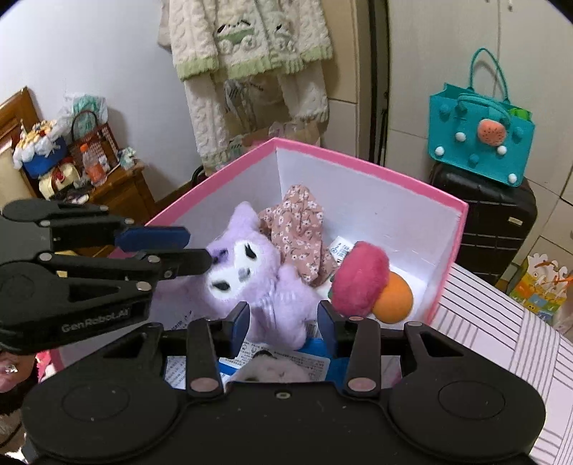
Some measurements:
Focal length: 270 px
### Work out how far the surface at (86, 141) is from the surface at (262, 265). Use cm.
110.4 centimetres

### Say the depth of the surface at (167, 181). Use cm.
134.3 centimetres

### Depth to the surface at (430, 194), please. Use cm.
18.6 centimetres

